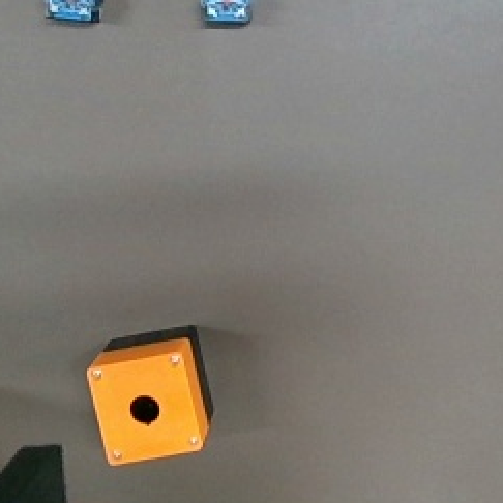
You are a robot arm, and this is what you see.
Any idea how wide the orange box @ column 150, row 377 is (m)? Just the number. 0.085
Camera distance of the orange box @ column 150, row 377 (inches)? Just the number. 23.2
